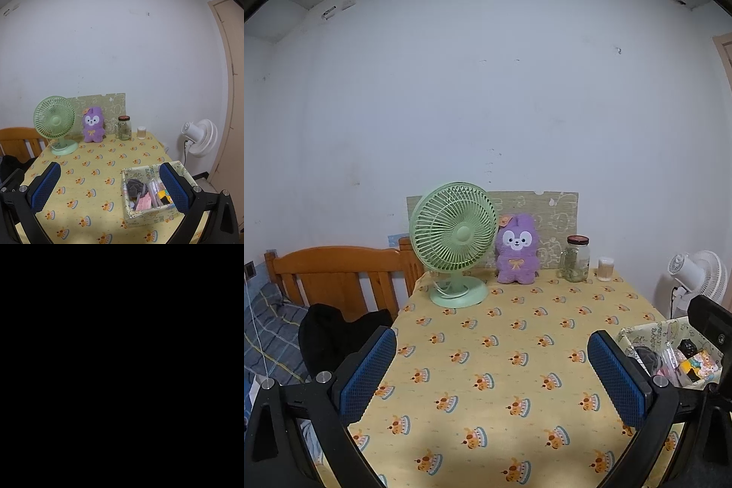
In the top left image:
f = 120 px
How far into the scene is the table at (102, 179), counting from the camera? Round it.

42 centimeters

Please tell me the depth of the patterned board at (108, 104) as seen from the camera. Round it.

78 centimeters

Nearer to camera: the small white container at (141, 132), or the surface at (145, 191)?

The surface at (145, 191)

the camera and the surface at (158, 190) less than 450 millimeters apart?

Yep

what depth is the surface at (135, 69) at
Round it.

72 centimeters

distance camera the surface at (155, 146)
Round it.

64 centimeters

